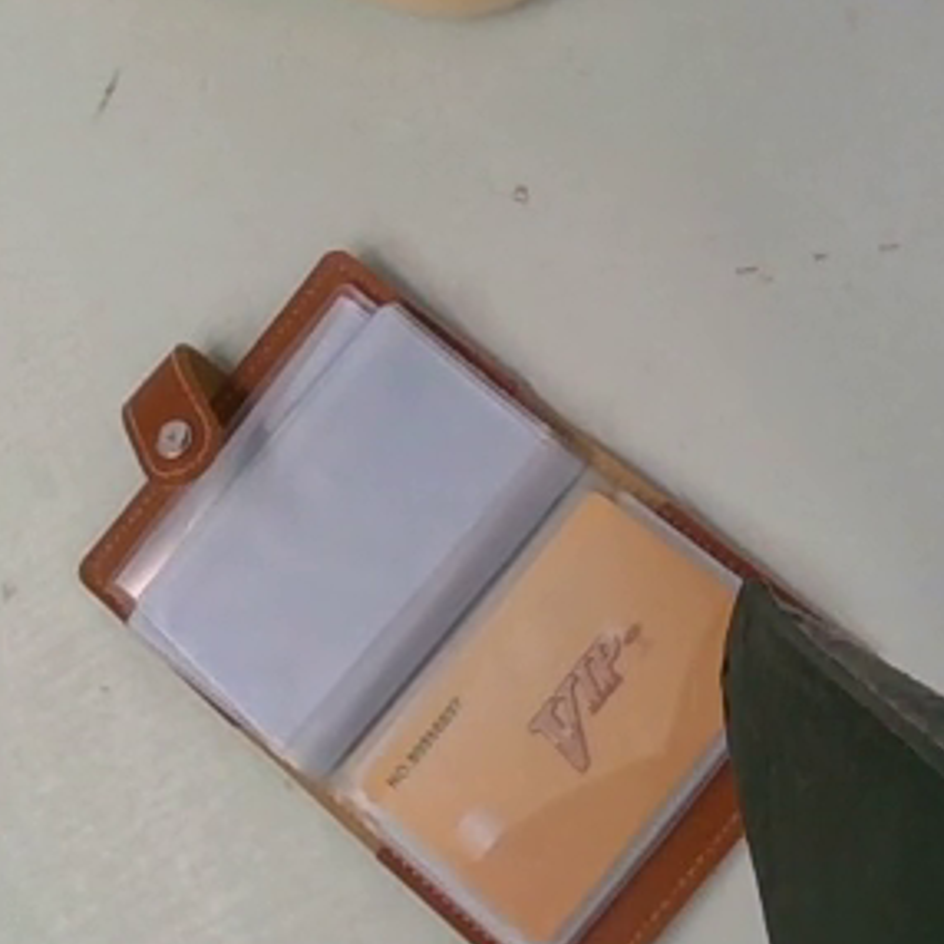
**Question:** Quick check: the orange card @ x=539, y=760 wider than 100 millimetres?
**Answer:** no

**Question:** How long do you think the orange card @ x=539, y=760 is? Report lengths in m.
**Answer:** 0.092

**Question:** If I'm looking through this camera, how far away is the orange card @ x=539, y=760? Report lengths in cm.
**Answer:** 31.1

